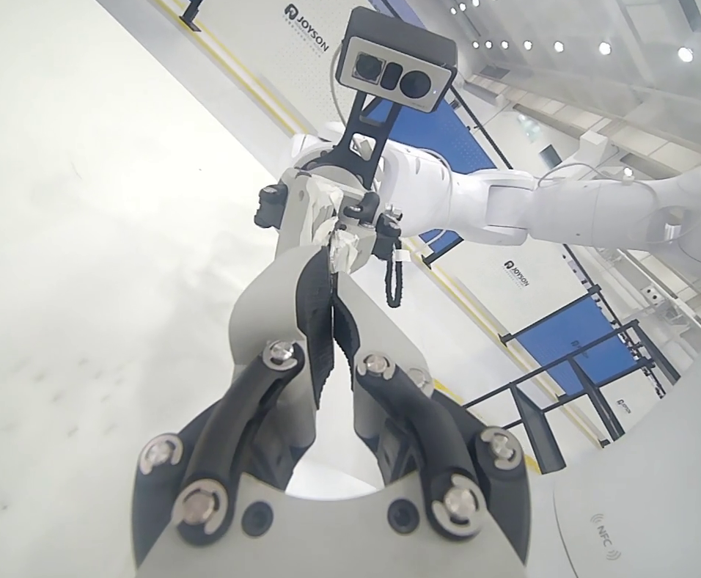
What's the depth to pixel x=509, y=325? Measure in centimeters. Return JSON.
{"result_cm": 380.0}
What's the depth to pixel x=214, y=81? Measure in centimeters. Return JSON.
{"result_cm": 243.2}
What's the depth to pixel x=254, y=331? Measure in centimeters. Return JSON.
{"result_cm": 9.9}
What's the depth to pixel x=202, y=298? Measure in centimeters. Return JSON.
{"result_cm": 37.0}
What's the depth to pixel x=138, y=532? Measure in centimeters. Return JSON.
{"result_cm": 6.4}
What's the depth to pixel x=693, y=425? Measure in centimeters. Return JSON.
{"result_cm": 29.0}
